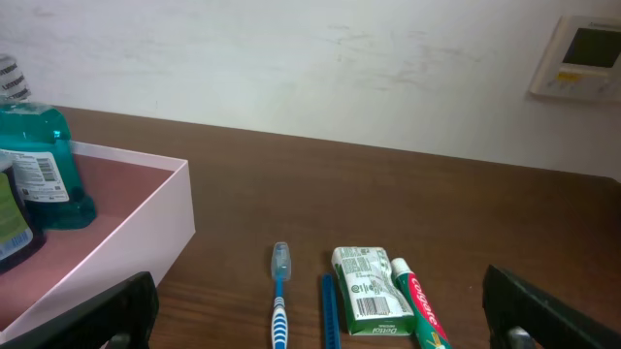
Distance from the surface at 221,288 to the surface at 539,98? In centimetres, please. 59.9
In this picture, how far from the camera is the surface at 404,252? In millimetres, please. 363
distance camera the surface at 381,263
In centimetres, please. 30.2
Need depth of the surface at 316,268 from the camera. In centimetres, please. 32.8
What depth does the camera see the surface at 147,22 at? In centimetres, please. 54.7
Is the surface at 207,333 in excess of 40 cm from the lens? No.
